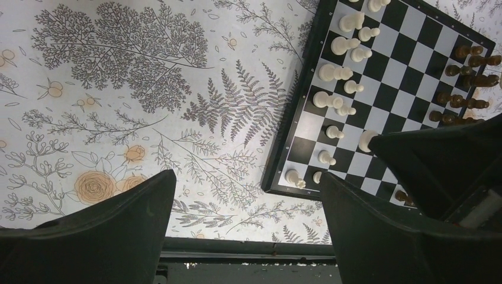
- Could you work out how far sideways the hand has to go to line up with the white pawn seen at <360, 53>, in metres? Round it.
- Right by 0.13 metres.
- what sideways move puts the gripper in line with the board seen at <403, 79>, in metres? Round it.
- Right by 0.20 metres.
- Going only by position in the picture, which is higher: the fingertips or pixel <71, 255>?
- The fingertips.
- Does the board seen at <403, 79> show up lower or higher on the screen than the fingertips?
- Higher.
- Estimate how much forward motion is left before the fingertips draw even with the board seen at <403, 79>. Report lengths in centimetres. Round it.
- 20 centimetres.
